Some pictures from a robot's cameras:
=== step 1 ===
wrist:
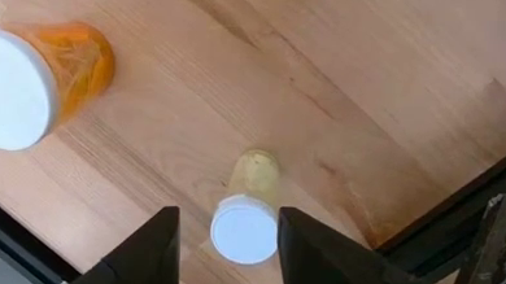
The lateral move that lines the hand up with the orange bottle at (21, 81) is 7.0cm to the left.
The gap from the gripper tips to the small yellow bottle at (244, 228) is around 4.6cm.
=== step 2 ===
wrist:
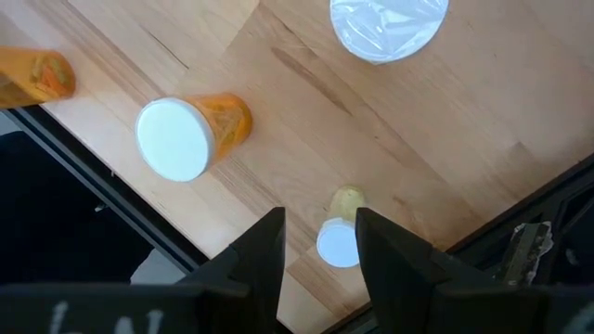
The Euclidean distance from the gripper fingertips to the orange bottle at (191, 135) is 8.2cm.
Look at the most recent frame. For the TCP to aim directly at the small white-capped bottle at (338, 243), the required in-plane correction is 1.2cm to the right and 3.6cm down.
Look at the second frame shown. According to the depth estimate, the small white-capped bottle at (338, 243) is 15.6cm from the camera.
